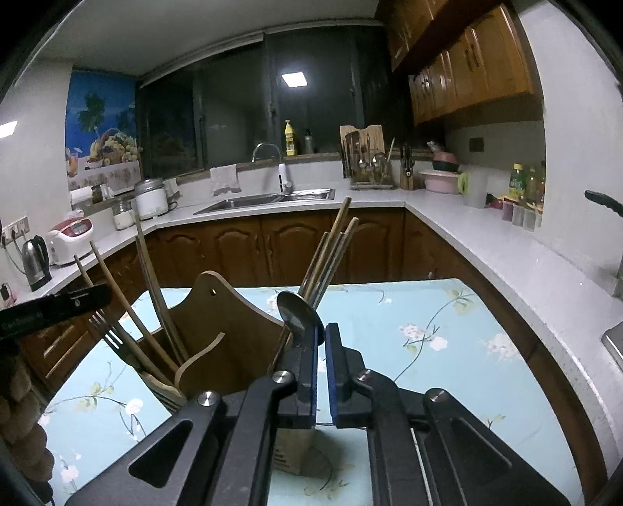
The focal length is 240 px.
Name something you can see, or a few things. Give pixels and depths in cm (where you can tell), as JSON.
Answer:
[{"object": "spoon", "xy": [298, 315], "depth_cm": 12.2}, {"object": "chopsticks", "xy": [330, 256], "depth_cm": 13.2}, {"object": "fork", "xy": [113, 338]}]

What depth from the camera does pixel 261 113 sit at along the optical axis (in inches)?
61.20

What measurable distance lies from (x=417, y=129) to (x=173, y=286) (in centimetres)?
204.2

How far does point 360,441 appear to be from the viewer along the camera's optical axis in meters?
0.199

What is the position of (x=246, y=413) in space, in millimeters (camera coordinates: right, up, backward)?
(-21, -43, -60)

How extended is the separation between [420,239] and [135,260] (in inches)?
56.72

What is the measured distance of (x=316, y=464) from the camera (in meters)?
0.179

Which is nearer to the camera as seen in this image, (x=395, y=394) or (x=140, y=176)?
(x=395, y=394)

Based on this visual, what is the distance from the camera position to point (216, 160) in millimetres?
1720

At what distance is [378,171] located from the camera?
1.359m

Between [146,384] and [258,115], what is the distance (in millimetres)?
1930

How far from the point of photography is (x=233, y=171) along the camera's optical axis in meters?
1.580

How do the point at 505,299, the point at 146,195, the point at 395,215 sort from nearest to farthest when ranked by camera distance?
the point at 505,299
the point at 395,215
the point at 146,195

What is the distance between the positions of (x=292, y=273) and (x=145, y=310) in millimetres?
876

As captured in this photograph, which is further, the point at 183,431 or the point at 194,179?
the point at 194,179

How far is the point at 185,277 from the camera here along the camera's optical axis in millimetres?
1353

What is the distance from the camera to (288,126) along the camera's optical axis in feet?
4.673

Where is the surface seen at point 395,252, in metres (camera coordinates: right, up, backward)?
(0.403, 0.078, -1.183)
